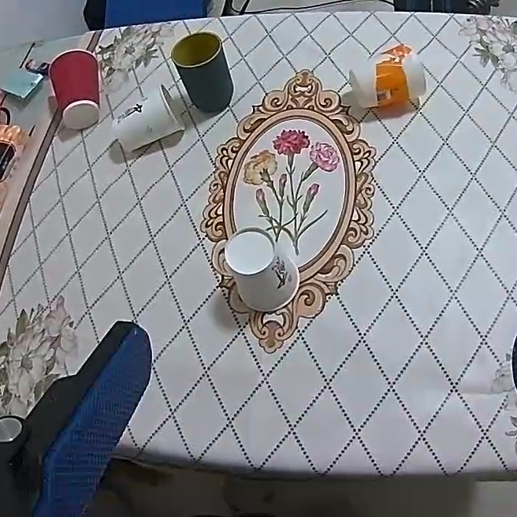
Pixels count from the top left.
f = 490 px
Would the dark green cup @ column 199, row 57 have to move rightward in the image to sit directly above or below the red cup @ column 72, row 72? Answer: No.
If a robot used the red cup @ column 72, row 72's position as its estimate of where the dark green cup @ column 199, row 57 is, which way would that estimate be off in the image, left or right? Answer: Left.
